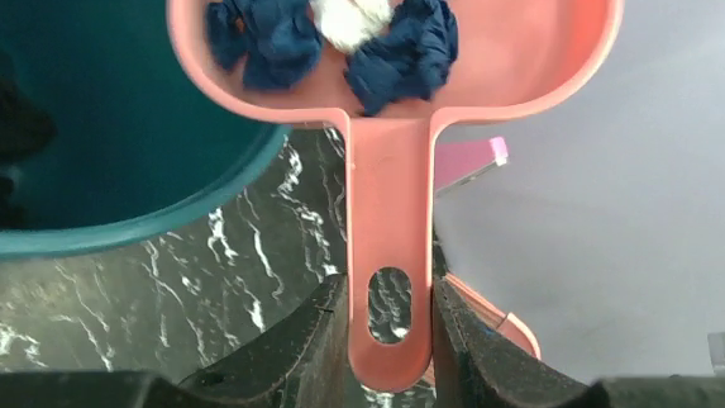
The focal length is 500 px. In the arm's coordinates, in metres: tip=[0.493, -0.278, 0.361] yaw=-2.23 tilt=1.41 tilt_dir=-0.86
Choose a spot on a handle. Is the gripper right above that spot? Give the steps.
Handle: at (389, 152)
Where the gripper would land: (21, 382)
Offset right in the picture ≈ -0.019 m (measured parallel to the ground, though from here the point appears right of the landing spot)
Offset up in the picture ≈ 0.034 m
Picture right, in the arm's axes = (cos(yaw), sin(yaw)) = (cos(-2.23), sin(-2.23)) = (-0.612, -0.790)
Picture up, in the arm's axes = (-sin(yaw), cos(yaw)) = (0.790, -0.612)
Move = offset right × picture right + offset up × picture up = -0.019 × (-0.612, -0.790) + 0.034 × (0.790, -0.612) = (0.038, -0.006) m
Goal = tip + move = (0.493, -0.278) + (0.038, -0.006) = (0.531, -0.284) m
Length of the move = √(0.038² + (-0.006)²) = 0.038 m
Lined up (within 0.02 m)? 0.038 ≥ 0.02, so no
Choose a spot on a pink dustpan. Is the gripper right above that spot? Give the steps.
Pink dustpan: at (538, 3)
Where the gripper would land: (21, 382)
Offset right in the picture ≈ 0.010 m
Offset up in the picture ≈ 0.090 m
Picture right, in the arm's axes = (cos(yaw), sin(yaw)) = (cos(-2.23), sin(-2.23)) = (-0.612, -0.790)
Picture up, in the arm's axes = (-sin(yaw), cos(yaw)) = (0.790, -0.612)
Move = offset right × picture right + offset up × picture up = 0.010 × (-0.612, -0.790) + 0.090 × (0.790, -0.612) = (0.065, -0.063) m
Goal = tip + move = (0.493, -0.278) + (0.065, -0.063) = (0.558, -0.341) m
Length of the move = √(0.065² + (-0.063)²) = 0.091 m
Lined up (within 0.02 m)? 0.091 ≥ 0.02, so no
